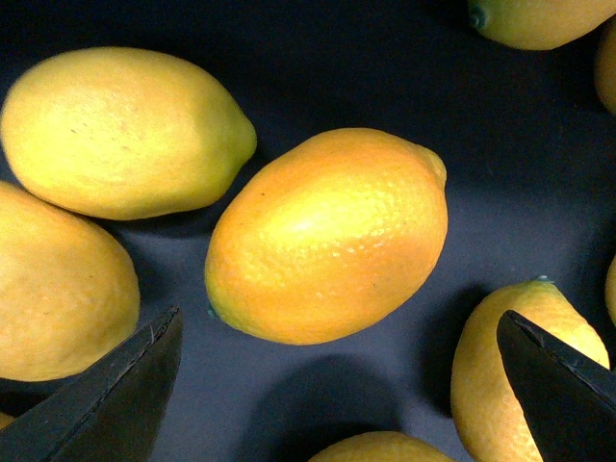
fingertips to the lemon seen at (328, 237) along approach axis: 1.5 cm.
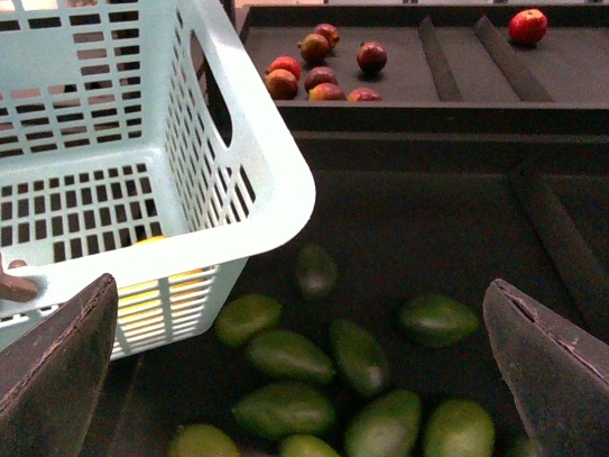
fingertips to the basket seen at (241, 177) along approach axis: 14.7 cm.
